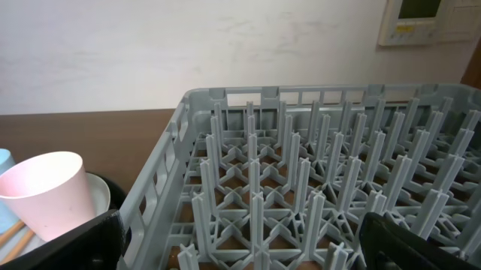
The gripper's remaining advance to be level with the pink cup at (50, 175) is 16.8 cm.
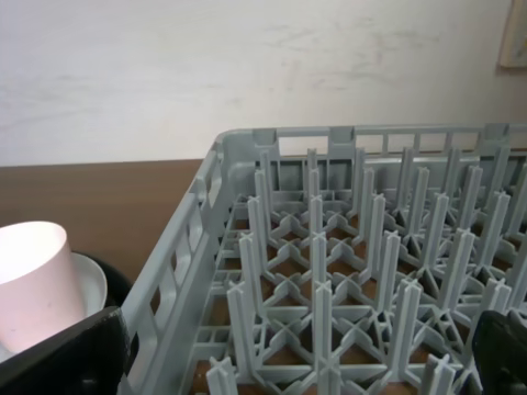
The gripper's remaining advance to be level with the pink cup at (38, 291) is 12.3 cm.
